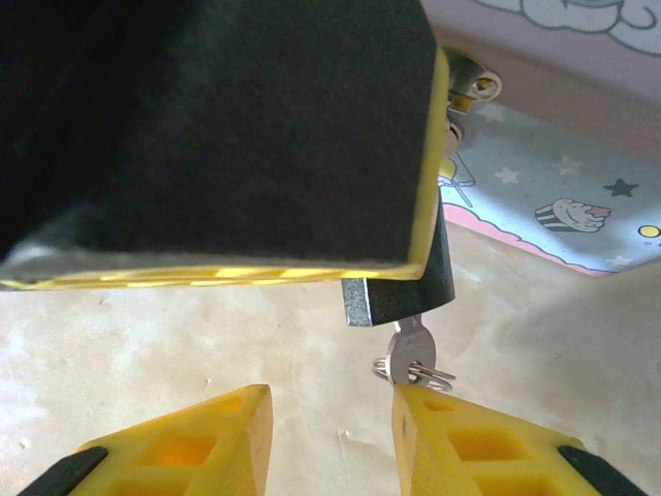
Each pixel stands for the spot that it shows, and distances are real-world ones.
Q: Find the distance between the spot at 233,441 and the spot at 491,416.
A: ~4.6 centimetres
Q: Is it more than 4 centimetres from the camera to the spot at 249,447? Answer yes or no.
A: Yes.
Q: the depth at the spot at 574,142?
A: Roughly 9.7 centimetres from the viewpoint.
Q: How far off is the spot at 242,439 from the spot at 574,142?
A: Just about 9.9 centimetres.
